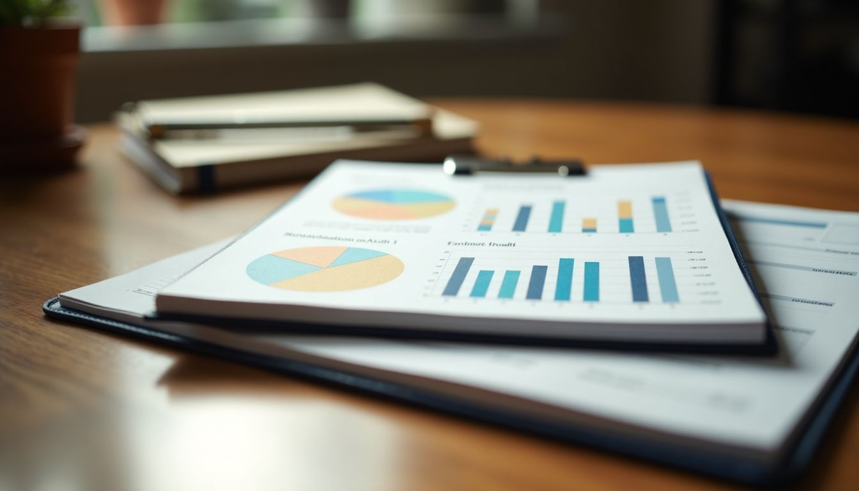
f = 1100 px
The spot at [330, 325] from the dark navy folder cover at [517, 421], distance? 7.6 centimetres
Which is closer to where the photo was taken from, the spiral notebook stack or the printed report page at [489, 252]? the printed report page
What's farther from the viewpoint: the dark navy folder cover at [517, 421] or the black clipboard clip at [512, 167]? the black clipboard clip
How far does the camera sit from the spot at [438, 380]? 35.1 centimetres
